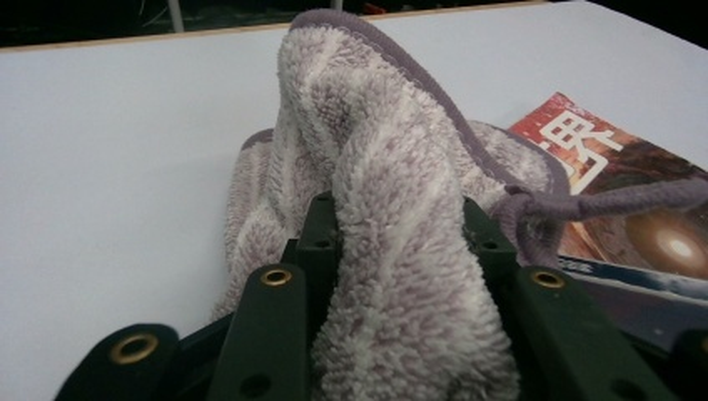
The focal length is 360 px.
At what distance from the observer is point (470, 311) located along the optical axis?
0.063m

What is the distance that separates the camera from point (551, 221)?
104mm

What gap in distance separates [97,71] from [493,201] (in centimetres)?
24.1

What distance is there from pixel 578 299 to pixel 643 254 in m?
0.140

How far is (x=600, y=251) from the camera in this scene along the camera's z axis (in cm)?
16.4

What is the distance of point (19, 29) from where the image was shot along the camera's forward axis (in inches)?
51.70

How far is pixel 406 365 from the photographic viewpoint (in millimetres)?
61

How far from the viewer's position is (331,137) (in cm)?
10.0

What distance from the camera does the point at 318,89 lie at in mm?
97

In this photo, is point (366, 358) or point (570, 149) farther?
point (570, 149)

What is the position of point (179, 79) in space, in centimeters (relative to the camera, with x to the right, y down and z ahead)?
(-10.8, -7.6, 22.6)

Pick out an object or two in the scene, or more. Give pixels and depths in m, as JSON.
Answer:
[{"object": "fluffy lilac towel", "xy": [368, 167], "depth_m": 0.081}]

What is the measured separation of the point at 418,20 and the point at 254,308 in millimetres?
366

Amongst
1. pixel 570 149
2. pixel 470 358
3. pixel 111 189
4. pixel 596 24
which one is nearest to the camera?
pixel 470 358

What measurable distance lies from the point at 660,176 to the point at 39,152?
12.81 inches

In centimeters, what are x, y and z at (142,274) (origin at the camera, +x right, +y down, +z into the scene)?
(-7.9, 2.8, 13.5)

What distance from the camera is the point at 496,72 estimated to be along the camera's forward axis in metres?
0.295

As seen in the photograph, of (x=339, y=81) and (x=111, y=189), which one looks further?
(x=111, y=189)
